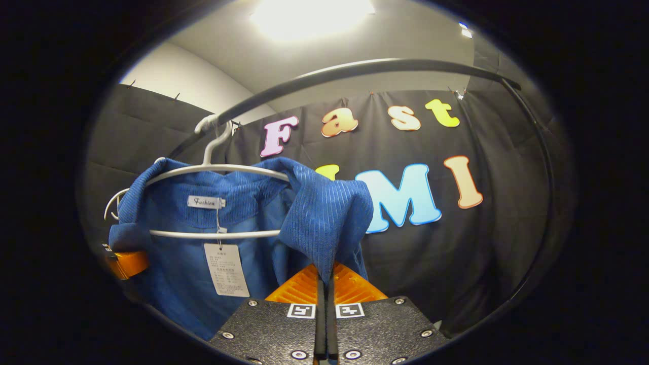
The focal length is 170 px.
Please report the distance between the lens and pixel (416, 192).
1. 62.6 centimetres
2. 103.5 centimetres
1. 62.6 centimetres
Who is nearer to the camera, pixel (456, 122) or pixel (274, 280)?
1. pixel (274, 280)
2. pixel (456, 122)
1. pixel (274, 280)
Work out how far pixel (416, 192) is from pixel (456, 122).
1. 61.9 centimetres
2. 28.9 centimetres
3. 132.5 centimetres
4. 283.5 centimetres
1. 61.9 centimetres
Between pixel (226, 191) and pixel (459, 155), what's closest to the camera?
1. pixel (226, 191)
2. pixel (459, 155)
1. pixel (226, 191)
How far back from the lens is pixel (275, 71)?
1. 53.4 centimetres
2. 88.9 centimetres
3. 32.0 centimetres
4. 148.1 centimetres
4. 148.1 centimetres
Along the viewing direction, how far away is pixel (313, 174)?
1. 24.4 centimetres
2. 37.7 centimetres
3. 10.3 centimetres
4. 15.8 centimetres
4. 15.8 centimetres
